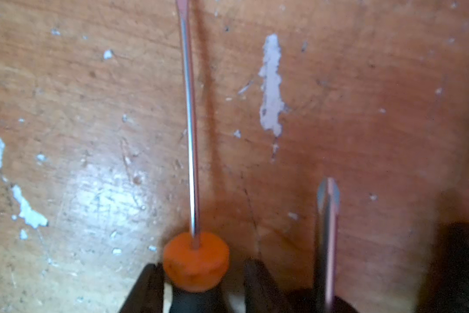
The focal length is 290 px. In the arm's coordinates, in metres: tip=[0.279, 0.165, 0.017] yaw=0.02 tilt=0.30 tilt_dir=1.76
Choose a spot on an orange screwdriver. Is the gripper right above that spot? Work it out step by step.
Orange screwdriver: pixel (194, 263)
Where the gripper would land: (206, 281)
Gap right in the picture ≈ -0.003 m
Gap up in the picture ≈ 0.012 m
Picture right, in the arm's axes = (cos(yaw), sin(yaw)) = (cos(0.02), sin(0.02)) = (1.000, 0.020)
Picture up, in the arm's axes = (-sin(yaw), cos(yaw)) = (-0.020, 1.000)
Move = gap right * picture right + gap up * picture up = -0.003 * (1.000, 0.020) + 0.012 * (-0.020, 1.000) = (-0.003, 0.012) m
Target = tip + move = (0.279, 0.165) + (-0.003, 0.012) = (0.276, 0.177) m
Length of the move = sqrt((-0.003)^2 + 0.012^2) = 0.012 m
Lined up (within 0.02 m)? 0.012 < 0.02, so yes
